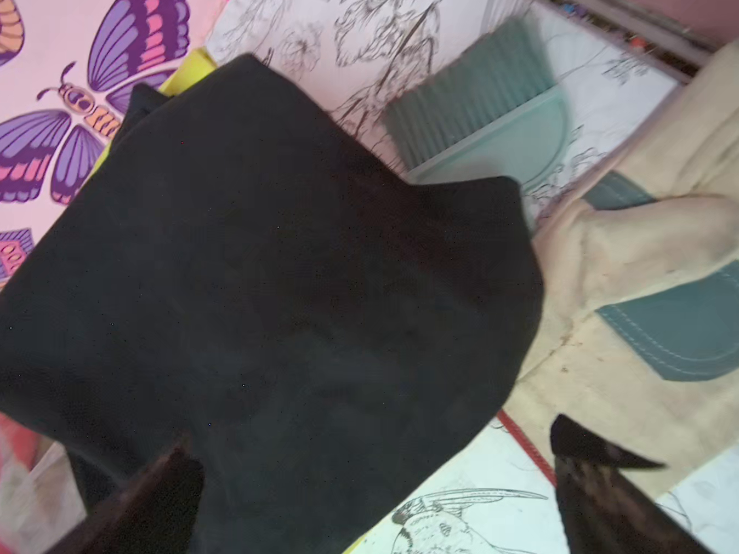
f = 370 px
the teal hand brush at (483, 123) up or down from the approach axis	Up.
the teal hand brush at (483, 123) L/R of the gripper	Right.
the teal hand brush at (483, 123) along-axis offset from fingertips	0.22 m.
